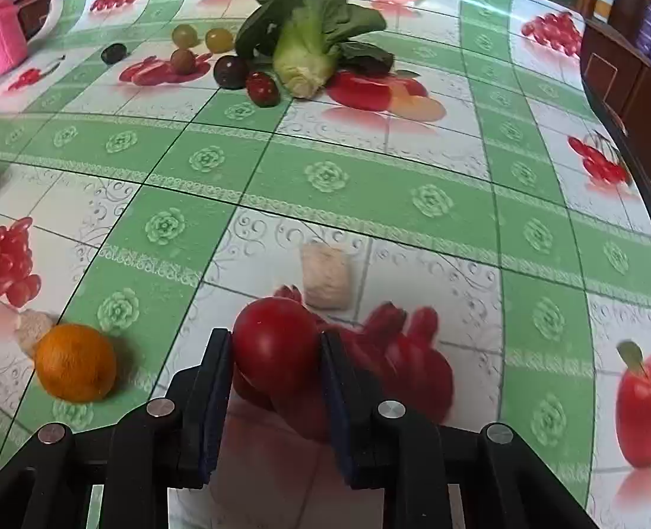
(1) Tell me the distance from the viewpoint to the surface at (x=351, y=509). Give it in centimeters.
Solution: ~11 cm
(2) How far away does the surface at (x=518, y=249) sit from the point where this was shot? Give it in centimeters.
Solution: ~17 cm
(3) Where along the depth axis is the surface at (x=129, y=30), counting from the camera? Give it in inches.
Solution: ~13 in
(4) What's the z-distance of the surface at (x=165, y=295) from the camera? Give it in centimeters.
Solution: ~14 cm
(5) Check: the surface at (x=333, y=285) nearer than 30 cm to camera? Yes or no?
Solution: yes
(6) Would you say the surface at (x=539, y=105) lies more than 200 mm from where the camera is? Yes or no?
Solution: yes
